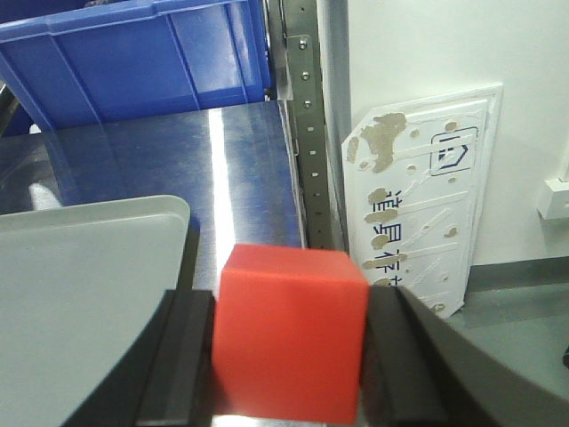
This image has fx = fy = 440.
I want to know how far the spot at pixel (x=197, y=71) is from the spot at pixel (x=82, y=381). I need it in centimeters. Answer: About 40.0 cm apart.
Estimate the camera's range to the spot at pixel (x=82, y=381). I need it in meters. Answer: Looks like 0.305 m.
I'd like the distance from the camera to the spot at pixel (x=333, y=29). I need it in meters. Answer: Estimated at 0.836 m.
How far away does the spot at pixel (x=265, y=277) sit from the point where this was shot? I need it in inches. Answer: Roughly 3.6 in.
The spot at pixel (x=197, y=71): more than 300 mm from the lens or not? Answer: yes
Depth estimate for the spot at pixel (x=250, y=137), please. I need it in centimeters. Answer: Approximately 51.4 cm.
